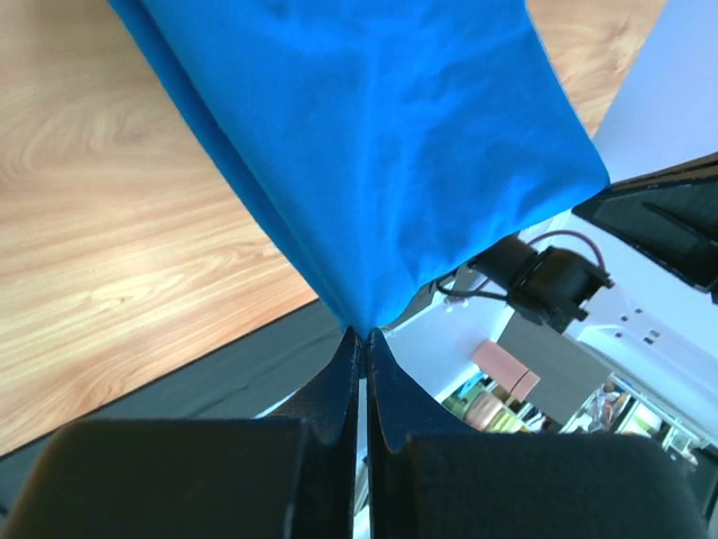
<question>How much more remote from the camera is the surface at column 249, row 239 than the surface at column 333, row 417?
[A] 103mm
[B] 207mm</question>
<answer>B</answer>
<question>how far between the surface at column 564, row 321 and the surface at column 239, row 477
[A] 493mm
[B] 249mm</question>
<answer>A</answer>
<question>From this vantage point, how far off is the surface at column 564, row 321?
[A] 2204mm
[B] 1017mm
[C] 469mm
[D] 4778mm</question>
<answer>C</answer>
